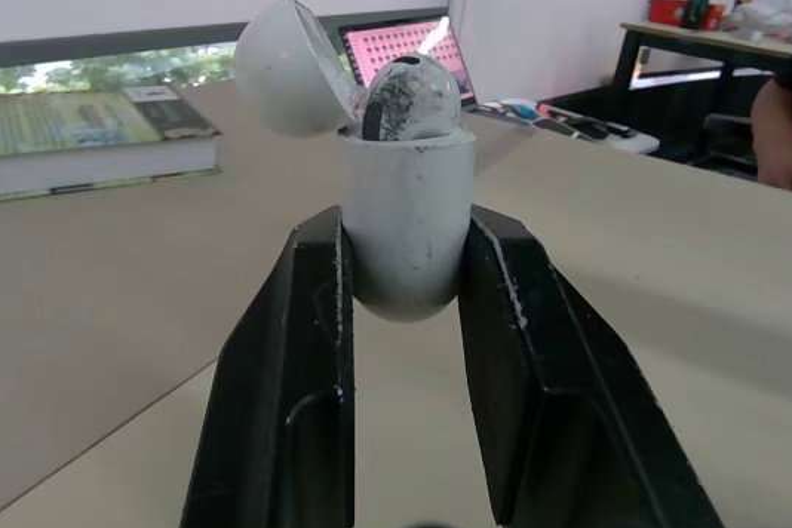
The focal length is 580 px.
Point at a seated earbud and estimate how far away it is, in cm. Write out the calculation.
Position in the image: (398, 98)
Opposite edges: (367, 97), (459, 97)
Span in pixels = 459 - 367 = 92 px
Real span ≈ 1.3 cm
Depth = focal length · real span / span in pixels = 580 · 1.3 / 92 = 8.2 cm
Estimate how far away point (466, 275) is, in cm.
8.2
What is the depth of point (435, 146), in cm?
7.8
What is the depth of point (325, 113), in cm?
8.5
